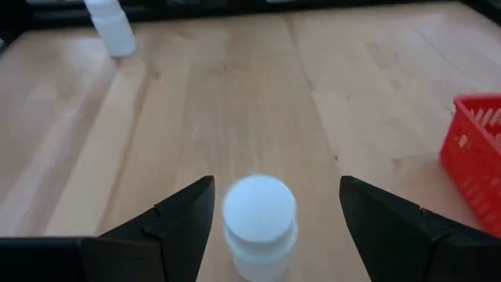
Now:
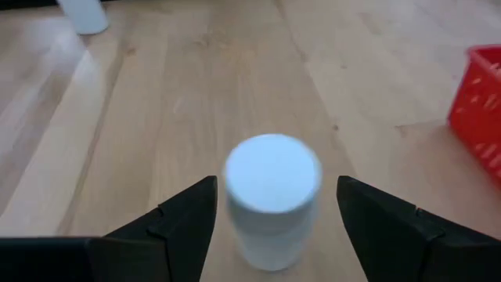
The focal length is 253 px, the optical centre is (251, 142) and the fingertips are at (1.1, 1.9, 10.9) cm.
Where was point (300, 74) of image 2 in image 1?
[307, 103]
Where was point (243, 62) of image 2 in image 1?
[255, 89]
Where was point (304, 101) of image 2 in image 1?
[309, 130]
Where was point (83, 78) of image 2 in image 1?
[115, 100]
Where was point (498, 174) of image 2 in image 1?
[479, 212]
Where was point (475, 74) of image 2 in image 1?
[460, 120]
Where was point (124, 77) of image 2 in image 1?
[150, 101]
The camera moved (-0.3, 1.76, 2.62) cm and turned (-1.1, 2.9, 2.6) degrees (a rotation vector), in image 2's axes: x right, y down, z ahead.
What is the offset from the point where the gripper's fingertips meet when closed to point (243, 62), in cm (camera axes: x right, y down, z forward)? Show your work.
Same point in image 1: (255, 89)
Lens distortion: small
Without the rotation = (255, 89) rotated by (1.1, -2.9, -2.6) degrees = (240, 84)
Parallax in y = 84 − 62 = 22 px
Pixels from centre = 84 − 142 = -58 px
Depth = (focal length × move down − pixels from centre × move ahead) / parallax = (253 × 1.76 − (-58) × 2.62) / 22 = (445.28 − (-151.96)) / 22 = 597.24 / 22 = 27.1 cm
Right of the camera = (x − centre x) × depth / focal length = (243 − 251) × 27.1 / 253 = -0.9 cm
Down from the camera = (y − centre y) × depth / focal length = (62 − 142) × 27.1 / 253 = -8.6 cm
From the fingertips = (right, down, depth) − fingertips = (-0.9, -8.6, 27.1) − (1.1, 1.9, 10.9) = (-2.0, -10.5, 16.2) cm
Would the fingertips close on that exact spot? no
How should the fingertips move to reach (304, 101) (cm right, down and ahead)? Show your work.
Same point in image 1: (309, 130)
Lens distortion: small
Without the rotation = (309, 130) rotated by (1.1, -2.9, -2.6) degrees = (295, 123)
Parallax in y = 123 − 101 = 22 px
Pixels from centre = 123 − 142 = -19 px
Depth = (focal length × move down − pixels from centre × move ahead) / parallax = (253 × 1.76 − (-19) × 2.62) / 22 = (445.28 − (-49.78)) / 22 = 495.06 / 22 = 22.5 cm
Right of the camera = (x − centre x) × depth / focal length = (304 − 251) × 22.5 / 253 = 4.7 cm
Down from the camera = (y − centre y) × depth / focal length = (101 − 142) × 22.5 / 253 = -3.6 cm
From the fingertips = (right, down, depth) − fingertips = (4.7, -3.6, 22.5) − (1.1, 1.9, 10.9) = (3.6, -5.5, 11.6) cm
Would the fingertips close on that exact spot? no
